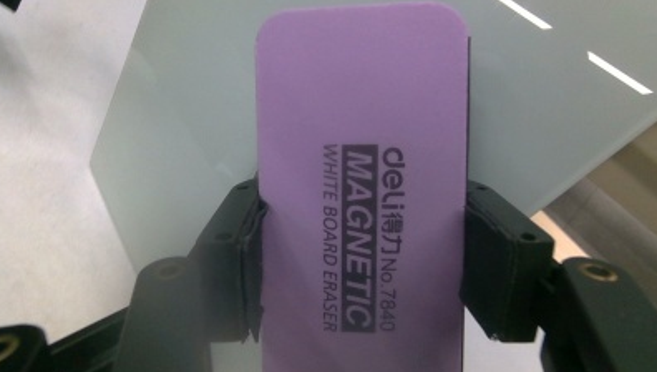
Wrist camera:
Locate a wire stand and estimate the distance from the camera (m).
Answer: wire stand not visible
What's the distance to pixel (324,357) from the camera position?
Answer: ~0.089 m
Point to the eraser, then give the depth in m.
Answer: (362,175), 0.085 m
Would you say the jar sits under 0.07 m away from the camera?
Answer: no jar in this image
